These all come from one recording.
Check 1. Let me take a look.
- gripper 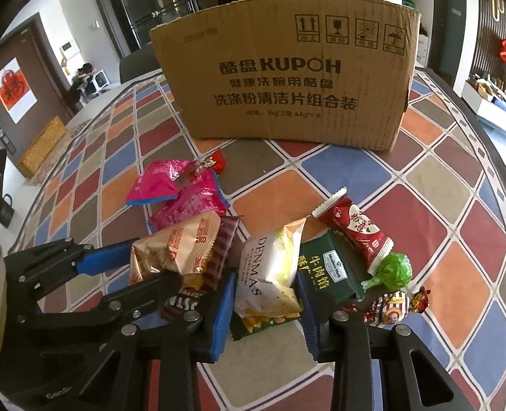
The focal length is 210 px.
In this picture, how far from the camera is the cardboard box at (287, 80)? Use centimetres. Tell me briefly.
Estimated at 15.7 cm.
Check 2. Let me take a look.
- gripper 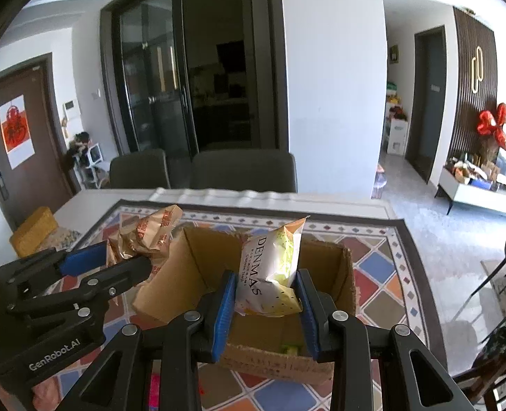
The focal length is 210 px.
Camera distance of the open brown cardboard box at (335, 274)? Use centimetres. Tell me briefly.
It's 26.8 cm away.
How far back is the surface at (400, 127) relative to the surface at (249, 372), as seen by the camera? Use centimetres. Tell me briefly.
That's about 235.9 cm.
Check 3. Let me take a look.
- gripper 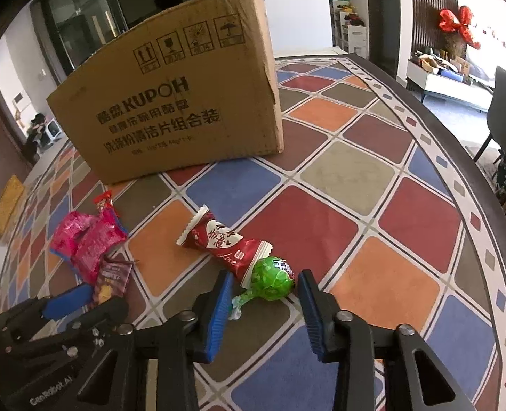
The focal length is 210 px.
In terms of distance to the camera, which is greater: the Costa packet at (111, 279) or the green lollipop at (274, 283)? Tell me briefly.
The Costa packet is the more distant one.
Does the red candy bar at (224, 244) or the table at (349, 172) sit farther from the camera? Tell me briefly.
That's the table.
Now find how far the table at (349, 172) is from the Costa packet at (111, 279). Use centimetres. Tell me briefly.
I get 22.4 cm.
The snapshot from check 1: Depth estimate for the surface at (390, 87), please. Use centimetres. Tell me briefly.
Roughly 12.7 cm.
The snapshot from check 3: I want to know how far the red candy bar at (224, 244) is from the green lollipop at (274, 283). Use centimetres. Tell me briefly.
Roughly 4.3 cm.
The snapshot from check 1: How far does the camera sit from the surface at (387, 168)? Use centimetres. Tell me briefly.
Roughly 17.8 cm.
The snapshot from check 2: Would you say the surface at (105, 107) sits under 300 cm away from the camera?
yep
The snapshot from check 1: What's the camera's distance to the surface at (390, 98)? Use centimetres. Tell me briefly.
Close to 13.5 cm.
